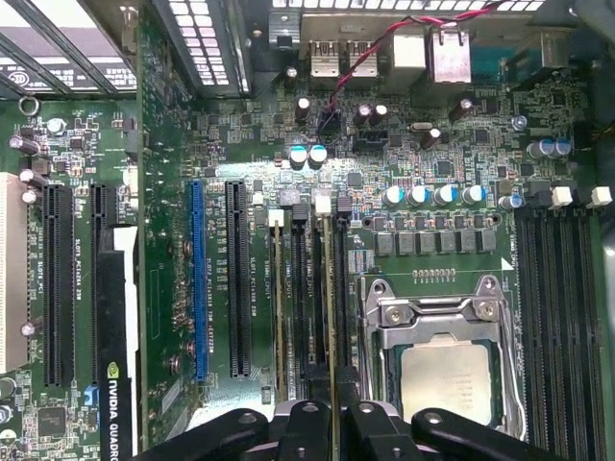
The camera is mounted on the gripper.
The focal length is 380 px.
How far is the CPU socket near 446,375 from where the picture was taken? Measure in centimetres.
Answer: 17.9 cm from the camera.
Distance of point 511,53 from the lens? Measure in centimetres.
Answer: About 18.4 cm from the camera.
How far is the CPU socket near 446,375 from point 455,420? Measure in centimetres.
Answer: Estimated: 7.8 cm.
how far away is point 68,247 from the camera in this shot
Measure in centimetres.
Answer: Depth: 17.6 cm.
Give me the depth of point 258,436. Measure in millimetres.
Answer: Depth: 99 mm.
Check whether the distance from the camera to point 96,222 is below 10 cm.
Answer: nope
